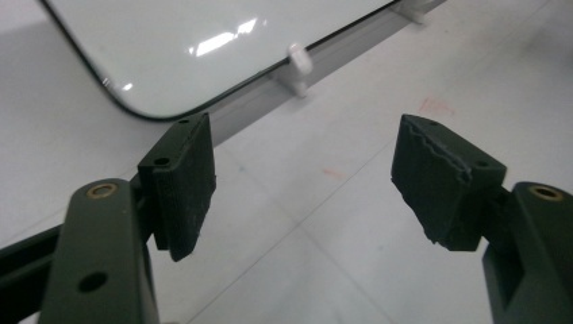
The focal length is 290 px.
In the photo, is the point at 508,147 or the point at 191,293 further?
the point at 508,147

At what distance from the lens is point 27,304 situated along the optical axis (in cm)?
6.0

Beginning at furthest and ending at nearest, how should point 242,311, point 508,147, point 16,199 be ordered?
point 508,147 > point 16,199 > point 242,311

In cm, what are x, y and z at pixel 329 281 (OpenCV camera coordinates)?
(2.2, 6.2, 15.2)

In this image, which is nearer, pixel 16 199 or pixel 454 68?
pixel 16 199

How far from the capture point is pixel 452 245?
0.274 feet

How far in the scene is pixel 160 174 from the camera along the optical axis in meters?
0.074

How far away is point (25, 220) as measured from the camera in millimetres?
156

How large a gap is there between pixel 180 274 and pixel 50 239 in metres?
0.091

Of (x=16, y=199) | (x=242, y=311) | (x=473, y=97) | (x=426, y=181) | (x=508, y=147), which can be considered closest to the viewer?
(x=426, y=181)

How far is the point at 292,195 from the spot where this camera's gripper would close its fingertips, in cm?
7.5

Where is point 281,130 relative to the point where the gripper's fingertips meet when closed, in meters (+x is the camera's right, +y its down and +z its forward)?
(-0.008, -0.018, 0.097)

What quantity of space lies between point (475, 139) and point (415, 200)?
15.5 centimetres

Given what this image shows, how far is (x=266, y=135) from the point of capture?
201mm

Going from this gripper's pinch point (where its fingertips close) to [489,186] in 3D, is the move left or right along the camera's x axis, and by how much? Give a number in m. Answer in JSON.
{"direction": "right", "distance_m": 0.048}

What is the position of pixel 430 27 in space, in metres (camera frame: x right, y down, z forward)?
(0.145, -0.136, 0.294)

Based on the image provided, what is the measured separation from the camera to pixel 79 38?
14.1 cm

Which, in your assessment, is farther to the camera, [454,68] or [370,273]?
[454,68]

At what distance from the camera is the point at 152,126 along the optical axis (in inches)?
7.88

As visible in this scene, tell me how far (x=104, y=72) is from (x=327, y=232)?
14.4 centimetres

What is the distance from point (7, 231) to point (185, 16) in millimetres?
149

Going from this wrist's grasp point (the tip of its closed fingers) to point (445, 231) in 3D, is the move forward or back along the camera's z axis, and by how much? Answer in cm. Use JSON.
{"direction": "back", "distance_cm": 2.4}

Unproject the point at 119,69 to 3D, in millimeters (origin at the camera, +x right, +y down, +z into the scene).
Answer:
(-86, -48, 149)

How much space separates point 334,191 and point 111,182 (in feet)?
0.428

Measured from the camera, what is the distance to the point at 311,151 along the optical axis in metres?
0.197

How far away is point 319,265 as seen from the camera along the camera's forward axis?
0.513 feet

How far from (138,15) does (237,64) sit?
5.8 cm
